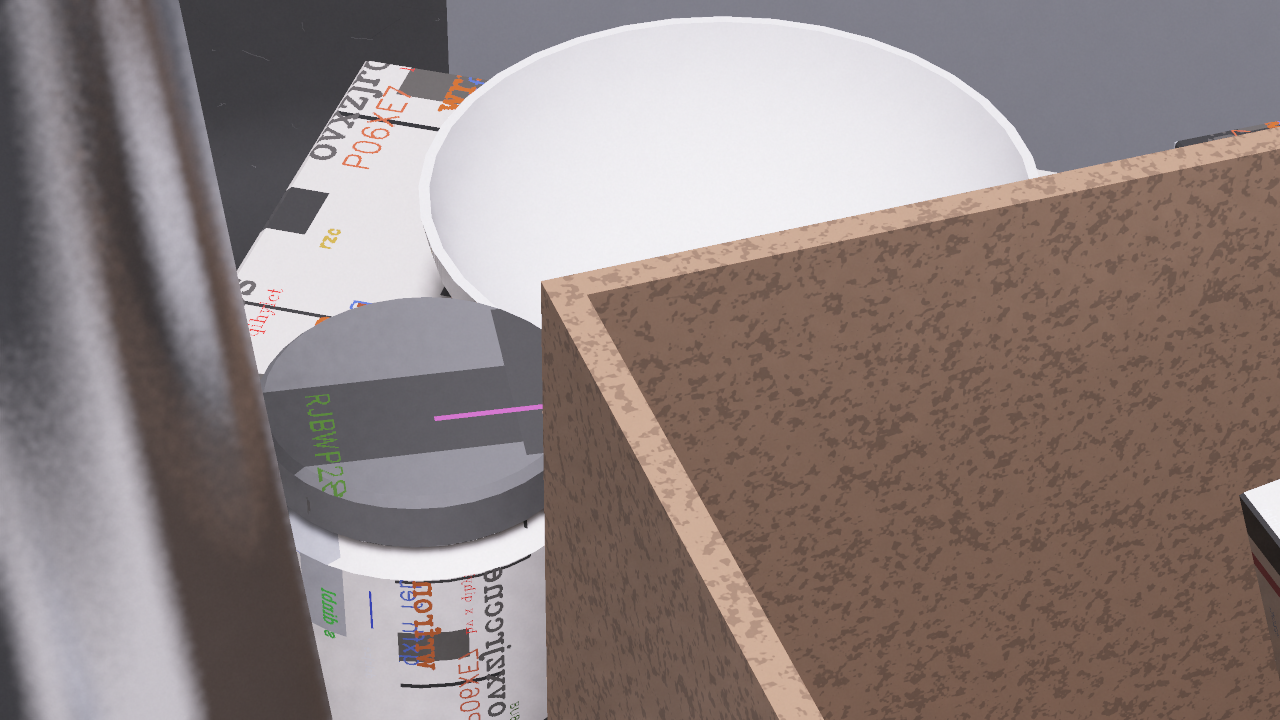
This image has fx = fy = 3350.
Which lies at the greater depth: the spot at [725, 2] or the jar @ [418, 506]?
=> The spot at [725, 2]
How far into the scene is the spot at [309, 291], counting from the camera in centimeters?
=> 99.3cm
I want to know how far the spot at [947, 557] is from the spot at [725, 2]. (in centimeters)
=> 49.5cm
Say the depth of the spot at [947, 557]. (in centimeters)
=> 71.1cm
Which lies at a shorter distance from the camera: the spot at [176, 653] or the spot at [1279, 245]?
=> The spot at [176, 653]
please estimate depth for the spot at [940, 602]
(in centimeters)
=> 71.9cm
